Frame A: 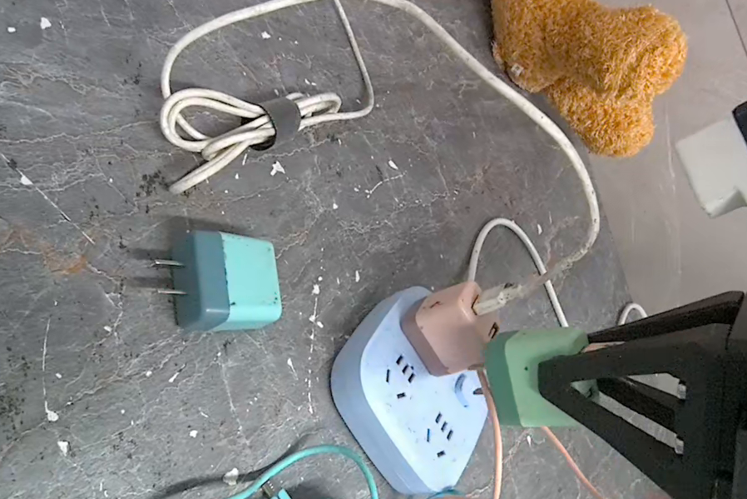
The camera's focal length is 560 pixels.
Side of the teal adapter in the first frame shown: left.
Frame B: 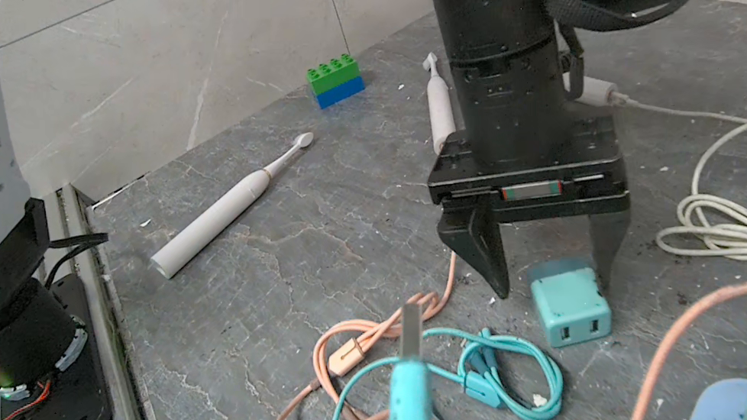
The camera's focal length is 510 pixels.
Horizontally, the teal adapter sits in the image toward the right.
